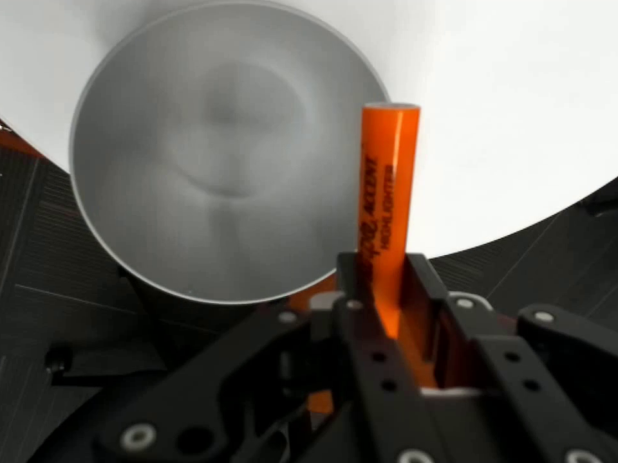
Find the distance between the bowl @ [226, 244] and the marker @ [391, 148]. The distance is about 20.2 cm.
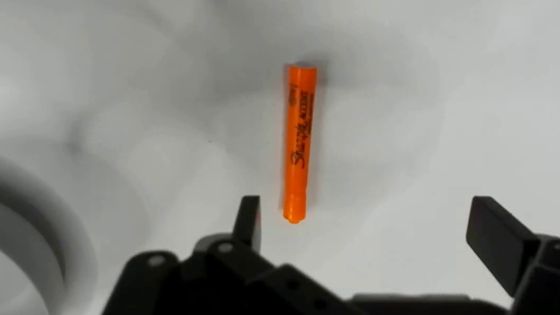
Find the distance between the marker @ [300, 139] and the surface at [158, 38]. The distance is about 11.1 cm.
